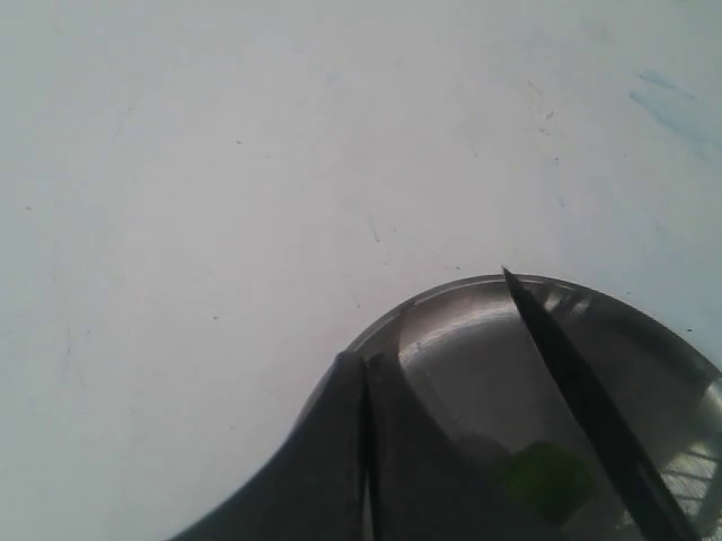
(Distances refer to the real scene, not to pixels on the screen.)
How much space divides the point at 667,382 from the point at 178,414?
8.77 inches

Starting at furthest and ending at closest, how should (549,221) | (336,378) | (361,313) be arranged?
(549,221)
(361,313)
(336,378)

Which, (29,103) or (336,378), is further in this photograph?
(29,103)

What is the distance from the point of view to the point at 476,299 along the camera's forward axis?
0.262 m

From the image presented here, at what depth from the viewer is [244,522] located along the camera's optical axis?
0.061 m

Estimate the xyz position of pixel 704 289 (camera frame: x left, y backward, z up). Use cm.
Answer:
(-19.8, -32.2, -2.5)

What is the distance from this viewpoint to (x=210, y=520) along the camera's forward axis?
0.062 m

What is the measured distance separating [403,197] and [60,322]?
0.171m

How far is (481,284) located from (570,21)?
11.00 inches

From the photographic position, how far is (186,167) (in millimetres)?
264

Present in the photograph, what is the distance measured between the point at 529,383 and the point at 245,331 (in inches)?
5.03

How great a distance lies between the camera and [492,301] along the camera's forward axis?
26.4 centimetres

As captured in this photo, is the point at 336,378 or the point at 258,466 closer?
the point at 336,378

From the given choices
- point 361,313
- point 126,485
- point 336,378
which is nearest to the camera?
point 336,378

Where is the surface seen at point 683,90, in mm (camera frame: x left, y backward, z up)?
(-251, -435, 120)

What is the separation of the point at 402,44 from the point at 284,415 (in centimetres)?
25.5

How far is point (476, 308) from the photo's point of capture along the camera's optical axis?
0.853 feet

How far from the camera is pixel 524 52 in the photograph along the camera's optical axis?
39.5 centimetres

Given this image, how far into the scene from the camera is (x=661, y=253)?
0.327m

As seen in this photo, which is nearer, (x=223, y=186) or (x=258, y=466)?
(x=258, y=466)

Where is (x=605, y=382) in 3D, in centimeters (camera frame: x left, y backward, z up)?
(-11.5, -26.1, -6.4)

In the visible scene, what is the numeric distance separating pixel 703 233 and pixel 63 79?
370mm

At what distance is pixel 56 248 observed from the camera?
0.729ft
